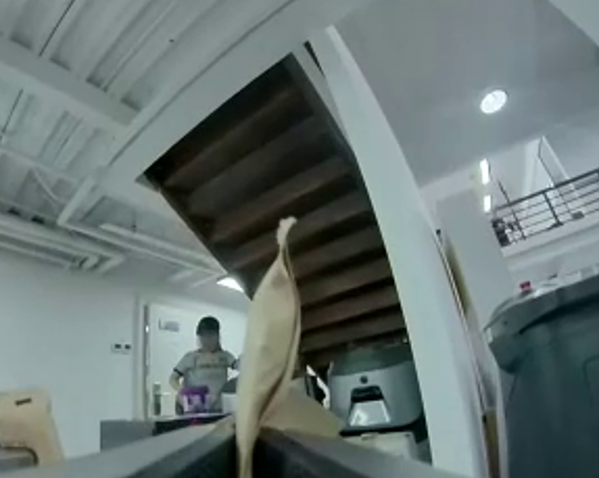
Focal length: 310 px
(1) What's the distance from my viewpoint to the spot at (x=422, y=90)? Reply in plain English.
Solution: It's about 4.59 meters away.
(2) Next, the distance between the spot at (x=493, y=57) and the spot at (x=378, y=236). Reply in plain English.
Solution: approx 4.13 meters
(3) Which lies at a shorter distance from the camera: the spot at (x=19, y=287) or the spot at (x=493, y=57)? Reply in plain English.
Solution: Pretty sure it's the spot at (x=19, y=287).
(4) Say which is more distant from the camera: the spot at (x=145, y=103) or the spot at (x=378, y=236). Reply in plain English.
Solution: That would be the spot at (x=378, y=236).
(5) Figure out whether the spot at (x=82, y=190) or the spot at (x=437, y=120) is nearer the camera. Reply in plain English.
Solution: The spot at (x=82, y=190).
